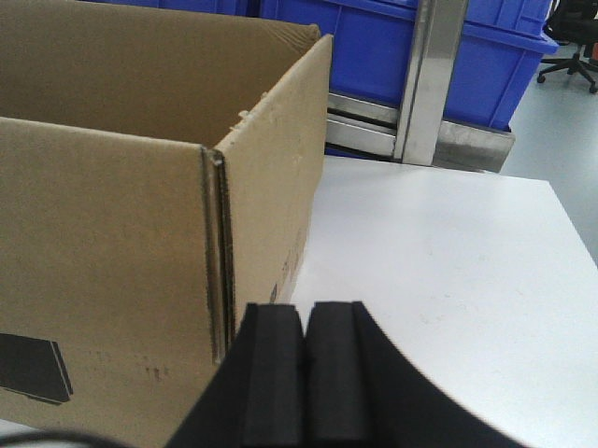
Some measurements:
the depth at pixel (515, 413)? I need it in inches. 15.4
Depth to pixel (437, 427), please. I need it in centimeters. 6.6
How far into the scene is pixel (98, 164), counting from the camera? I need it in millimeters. 203
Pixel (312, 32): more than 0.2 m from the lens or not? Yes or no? yes
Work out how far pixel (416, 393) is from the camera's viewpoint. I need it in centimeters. 7.6
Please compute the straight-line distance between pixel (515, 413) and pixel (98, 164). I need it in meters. 0.377
